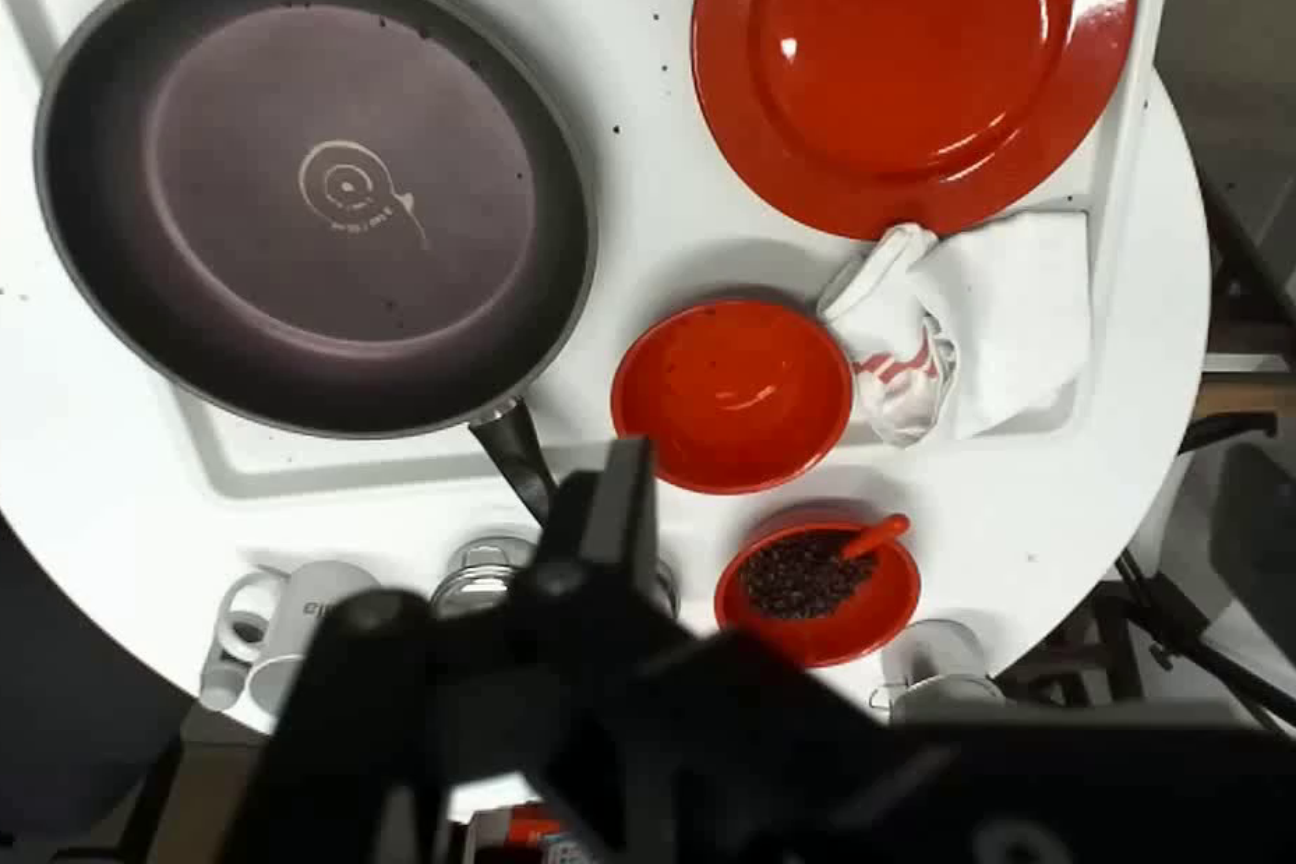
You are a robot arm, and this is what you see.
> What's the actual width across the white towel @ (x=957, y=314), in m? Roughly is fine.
About 0.18 metres.
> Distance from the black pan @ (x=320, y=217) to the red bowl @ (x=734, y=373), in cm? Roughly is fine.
roughly 29 centimetres
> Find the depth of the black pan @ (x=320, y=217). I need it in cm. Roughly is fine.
Somewhere near 65 centimetres.
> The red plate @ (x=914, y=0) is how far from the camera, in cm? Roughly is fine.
I'd say 59 centimetres.
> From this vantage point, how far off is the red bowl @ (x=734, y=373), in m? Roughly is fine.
Looks like 0.74 metres.
